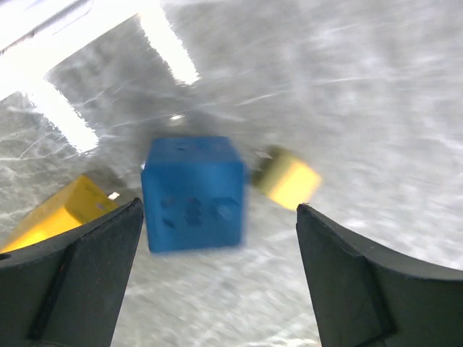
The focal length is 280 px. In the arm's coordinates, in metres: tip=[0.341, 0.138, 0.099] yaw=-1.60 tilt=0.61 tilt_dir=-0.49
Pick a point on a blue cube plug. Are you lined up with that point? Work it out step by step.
Blue cube plug: at (193, 176)
Spot straight below the gripper: (215, 203)
Error right in the image ≈ -0.011 m
Error up in the image ≈ 0.016 m
Image right, in the arm's axes = (cos(yaw), sin(yaw)) = (cos(-1.60), sin(-1.60)) = (-0.029, -1.000)
Image up, in the arm's axes = (-sin(yaw), cos(yaw)) = (1.000, -0.029)
Move = error right × image right + error up × image up = -0.011 × (-0.029, -1.000) + 0.016 × (1.000, -0.029) = (0.016, 0.011) m
Target = tip + move = (0.341, 0.138) + (0.016, 0.011) = (0.357, 0.149) m
Distance to move = √(0.016² + 0.011²) = 0.019 m
Lined up (within 0.02 m)? 0.019 < 0.02, so yes
